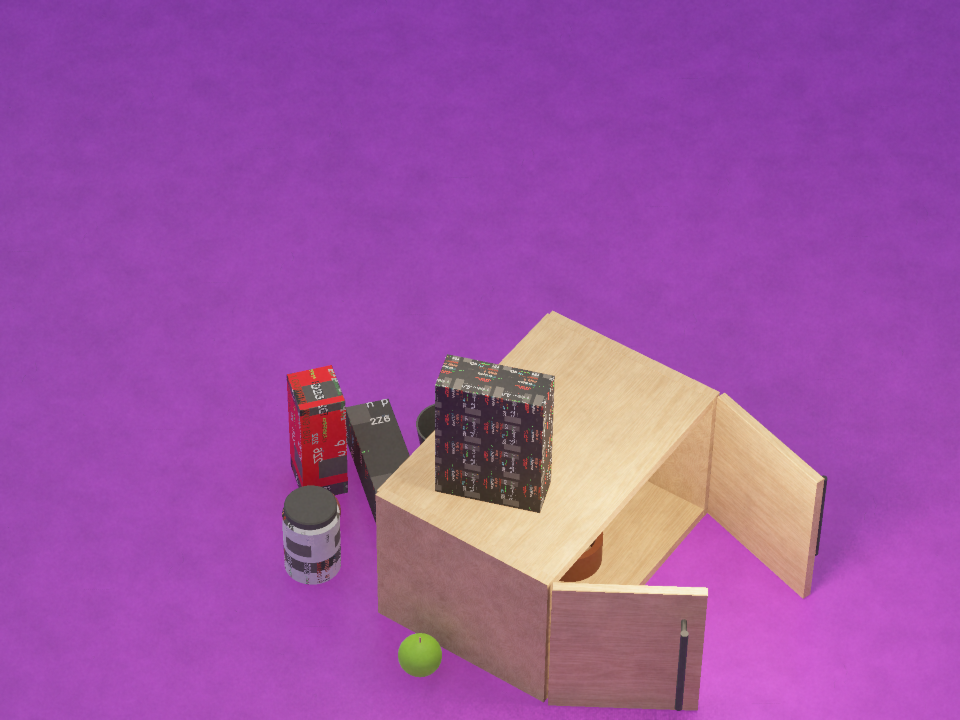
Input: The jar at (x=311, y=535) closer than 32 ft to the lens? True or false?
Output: True
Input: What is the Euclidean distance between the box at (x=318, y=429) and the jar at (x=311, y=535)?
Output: 0.6 ft
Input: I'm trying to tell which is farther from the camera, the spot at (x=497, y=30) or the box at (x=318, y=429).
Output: The spot at (x=497, y=30)
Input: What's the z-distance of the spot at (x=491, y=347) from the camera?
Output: 16.9 ft
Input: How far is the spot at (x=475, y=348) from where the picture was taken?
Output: 16.9 ft
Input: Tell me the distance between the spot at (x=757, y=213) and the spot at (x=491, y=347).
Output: 1.7 ft
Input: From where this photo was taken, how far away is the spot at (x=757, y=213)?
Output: 17.6 ft
